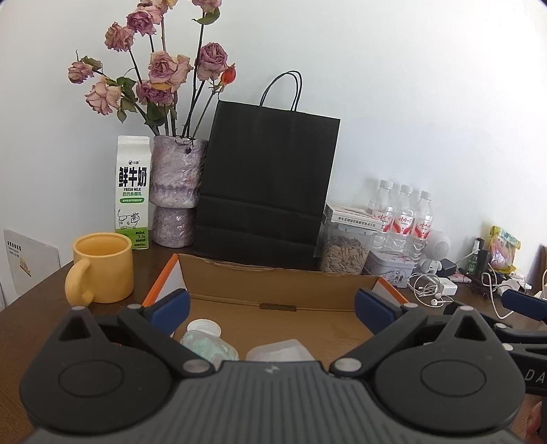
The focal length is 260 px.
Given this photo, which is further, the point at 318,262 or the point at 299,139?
the point at 318,262

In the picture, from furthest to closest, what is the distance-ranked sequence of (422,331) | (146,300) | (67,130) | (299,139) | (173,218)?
1. (67,130)
2. (173,218)
3. (299,139)
4. (146,300)
5. (422,331)

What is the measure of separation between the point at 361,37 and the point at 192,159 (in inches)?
20.94

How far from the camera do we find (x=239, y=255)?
54.1 centimetres

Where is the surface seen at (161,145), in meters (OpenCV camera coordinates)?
(-0.226, -0.155, 0.475)

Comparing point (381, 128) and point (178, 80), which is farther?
point (381, 128)

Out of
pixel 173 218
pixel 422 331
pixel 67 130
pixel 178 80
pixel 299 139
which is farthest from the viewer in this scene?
pixel 67 130

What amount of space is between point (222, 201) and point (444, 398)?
508mm

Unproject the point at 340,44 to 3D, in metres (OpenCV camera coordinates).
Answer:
(0.169, -0.453, 0.530)

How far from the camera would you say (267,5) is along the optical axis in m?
0.501

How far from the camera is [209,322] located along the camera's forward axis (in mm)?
304

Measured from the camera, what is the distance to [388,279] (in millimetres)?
526

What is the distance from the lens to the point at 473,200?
62.2 centimetres

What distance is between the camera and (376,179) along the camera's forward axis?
2.013 feet

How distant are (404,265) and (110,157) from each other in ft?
2.622

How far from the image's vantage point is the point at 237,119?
48.9 cm

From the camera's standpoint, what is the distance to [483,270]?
59.9 centimetres

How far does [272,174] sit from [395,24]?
22.64 inches

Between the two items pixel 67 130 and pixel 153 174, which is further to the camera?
pixel 67 130

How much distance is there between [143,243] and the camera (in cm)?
50.2

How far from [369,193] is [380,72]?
32.4 cm

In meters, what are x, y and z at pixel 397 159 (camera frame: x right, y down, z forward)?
(0.319, -0.162, 0.600)

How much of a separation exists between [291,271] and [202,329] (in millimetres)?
157
